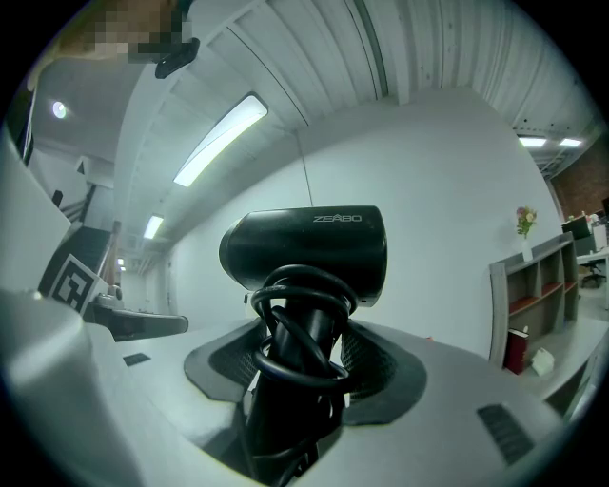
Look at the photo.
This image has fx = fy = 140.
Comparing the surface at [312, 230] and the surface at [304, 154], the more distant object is the surface at [304, 154].
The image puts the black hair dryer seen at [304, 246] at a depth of 9.4 centimetres.
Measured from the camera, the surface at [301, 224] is 9.9 centimetres away.
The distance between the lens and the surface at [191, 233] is 199.3 centimetres.
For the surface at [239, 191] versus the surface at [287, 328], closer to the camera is the surface at [287, 328].
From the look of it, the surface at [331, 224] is 9.5 centimetres from the camera.
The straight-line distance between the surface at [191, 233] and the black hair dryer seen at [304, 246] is 266.7 centimetres.
